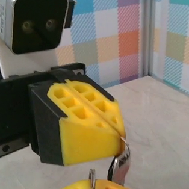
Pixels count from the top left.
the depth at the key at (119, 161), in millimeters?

145 mm

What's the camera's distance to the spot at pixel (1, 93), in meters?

0.165 m

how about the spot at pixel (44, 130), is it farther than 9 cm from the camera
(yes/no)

yes

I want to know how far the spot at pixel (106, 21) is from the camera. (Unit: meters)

0.803 m

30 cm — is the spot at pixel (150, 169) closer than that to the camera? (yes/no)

no

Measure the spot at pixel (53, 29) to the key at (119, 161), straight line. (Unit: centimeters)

10.4 cm

